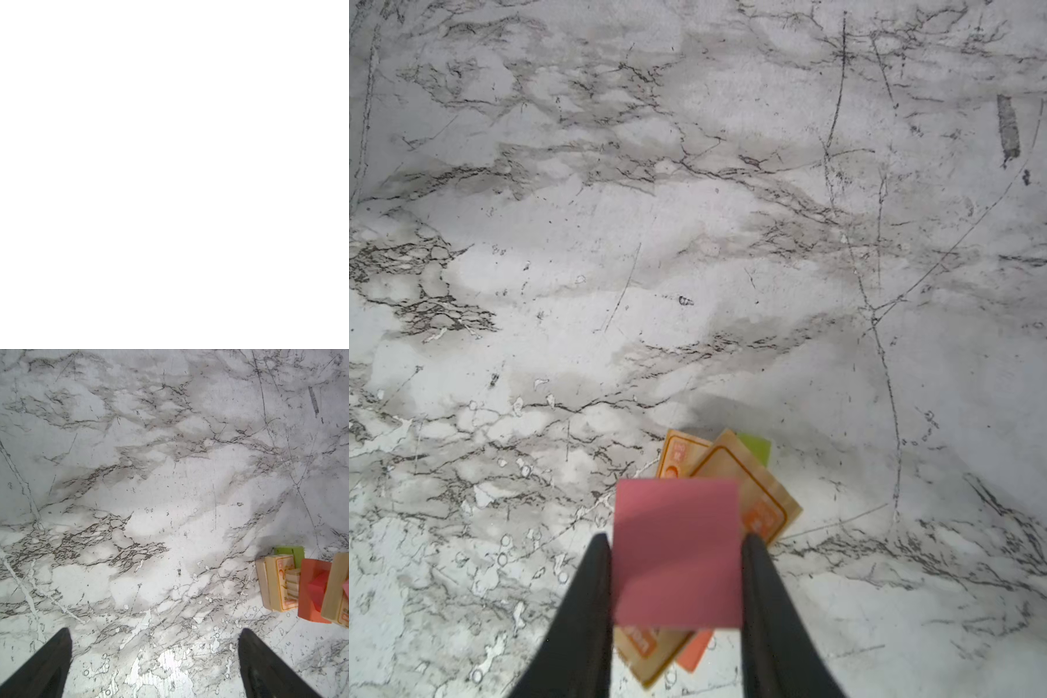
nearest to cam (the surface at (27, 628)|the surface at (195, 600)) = the surface at (27, 628)
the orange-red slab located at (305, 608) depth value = 219 mm
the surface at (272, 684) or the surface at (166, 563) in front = the surface at (272, 684)
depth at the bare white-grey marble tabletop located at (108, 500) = 209 mm
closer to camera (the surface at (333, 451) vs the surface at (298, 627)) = the surface at (298, 627)
